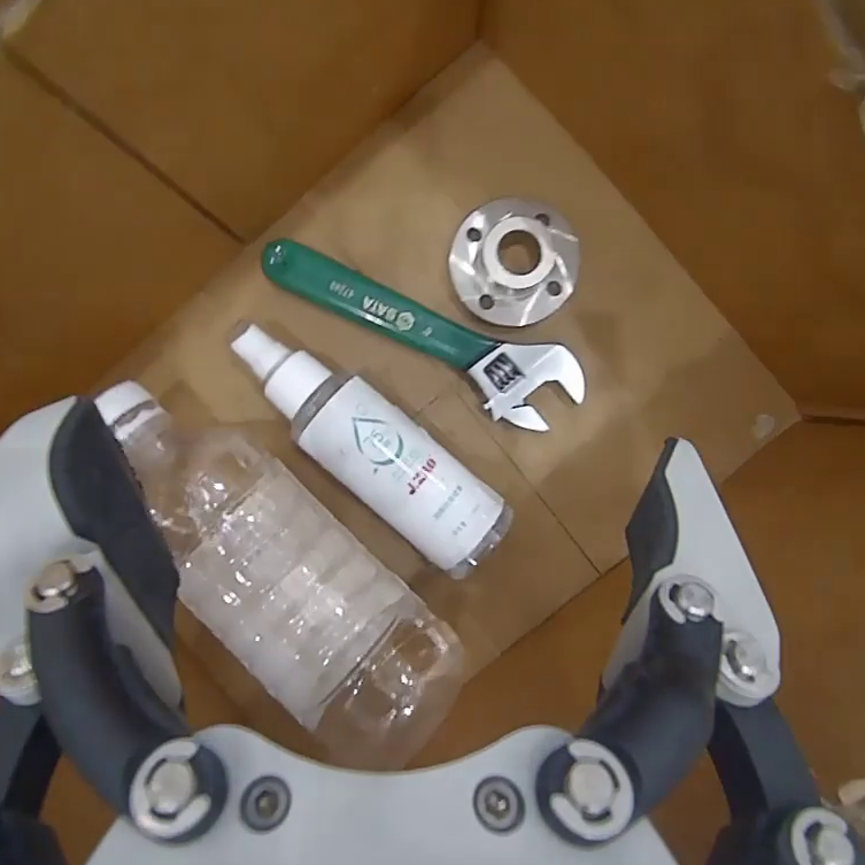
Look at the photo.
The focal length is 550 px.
### Do you know how wide the white spray bottle is (centimetres)?
about 3.9 cm

### The white spray bottle — how long is it (centimetres)?
about 14.3 cm

### How far into the scene is the green-handled wrench, counting from the camera (centimetres)?
about 24.4 cm

### How far do you reckon the round metal flange at (x=514, y=257) is from the white spray bottle at (x=427, y=502) (centimetres)?
about 11.6 cm

